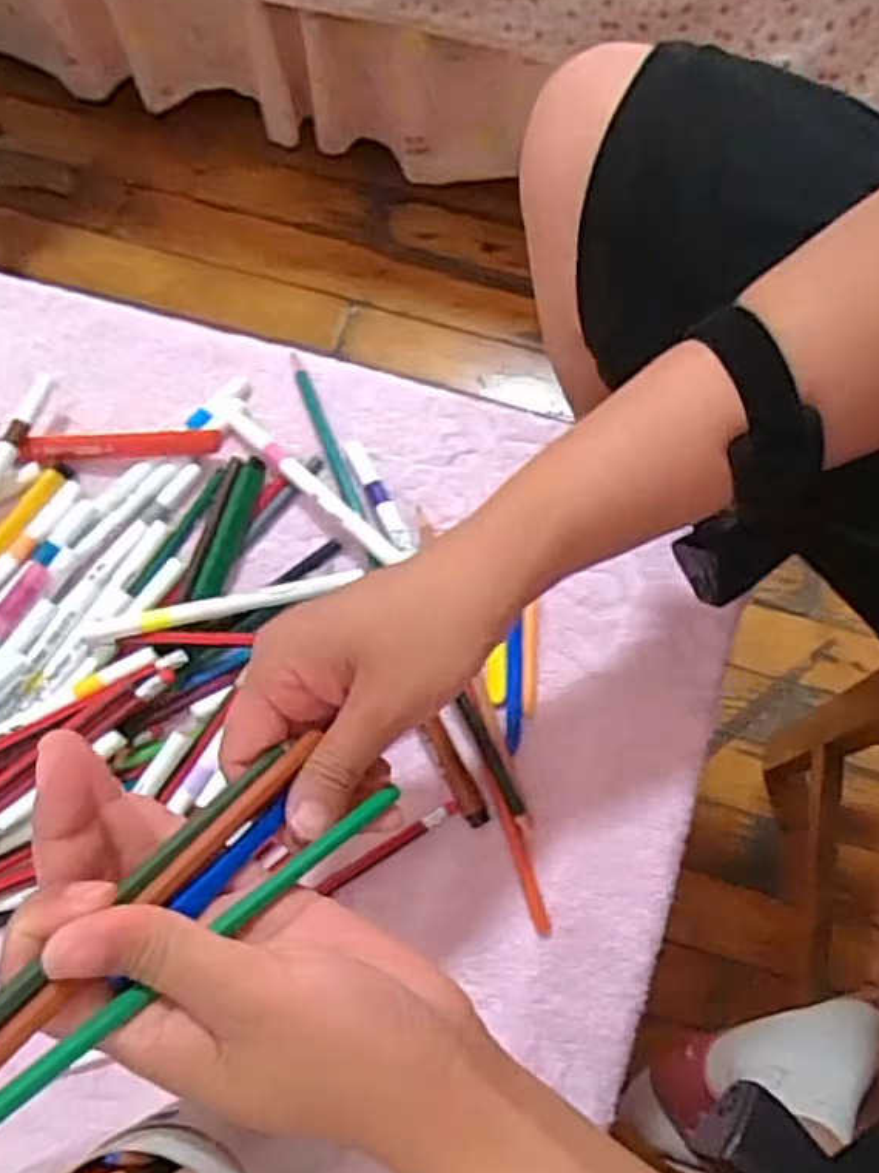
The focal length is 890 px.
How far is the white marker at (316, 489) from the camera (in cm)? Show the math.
Edges: (217, 405), (393, 565)
Physical size across the line of sight: about 12.3 cm
Size in the image = sqrt((393 - 217)^2 + (565 - 405)^2) = 238 px
Distance from the camera = focal length * physical size / size in the image = 890 * 12.3 / 238 = 46.0 cm
